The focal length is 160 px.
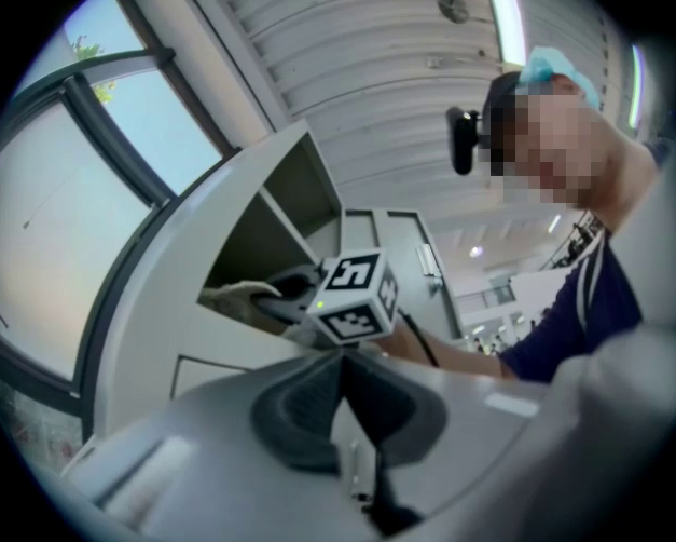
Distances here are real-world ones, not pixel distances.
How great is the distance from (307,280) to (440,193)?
1918 millimetres

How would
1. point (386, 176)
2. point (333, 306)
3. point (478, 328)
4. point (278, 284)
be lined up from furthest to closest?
point (478, 328) → point (386, 176) → point (278, 284) → point (333, 306)

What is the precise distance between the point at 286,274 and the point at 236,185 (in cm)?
14.8

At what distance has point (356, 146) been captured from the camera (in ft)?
3.833

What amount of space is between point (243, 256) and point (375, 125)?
1403mm

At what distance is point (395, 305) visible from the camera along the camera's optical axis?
168 mm

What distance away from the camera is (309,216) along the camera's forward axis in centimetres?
49.4

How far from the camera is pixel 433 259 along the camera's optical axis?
37.3 cm

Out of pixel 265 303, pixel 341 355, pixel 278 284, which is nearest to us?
pixel 341 355

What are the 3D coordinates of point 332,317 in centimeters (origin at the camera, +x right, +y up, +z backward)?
(-0.5, -4.3, -14.5)

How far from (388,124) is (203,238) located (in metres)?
1.536

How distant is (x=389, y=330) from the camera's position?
0.153 metres

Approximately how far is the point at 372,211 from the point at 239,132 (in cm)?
111.1

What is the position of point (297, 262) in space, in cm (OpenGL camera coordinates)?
(-9.1, 1.8, -35.3)

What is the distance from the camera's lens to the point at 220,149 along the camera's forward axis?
81.8 centimetres

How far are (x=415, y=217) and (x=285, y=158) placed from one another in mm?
411

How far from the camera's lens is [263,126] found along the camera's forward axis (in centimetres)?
78.7

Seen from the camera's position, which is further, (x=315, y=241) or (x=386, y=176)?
(x=386, y=176)

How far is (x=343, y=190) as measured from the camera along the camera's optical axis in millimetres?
1548

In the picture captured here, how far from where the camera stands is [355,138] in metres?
1.116

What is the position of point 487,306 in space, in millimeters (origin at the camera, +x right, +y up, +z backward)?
(4519, -1074, -3789)

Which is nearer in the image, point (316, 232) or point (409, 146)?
point (316, 232)
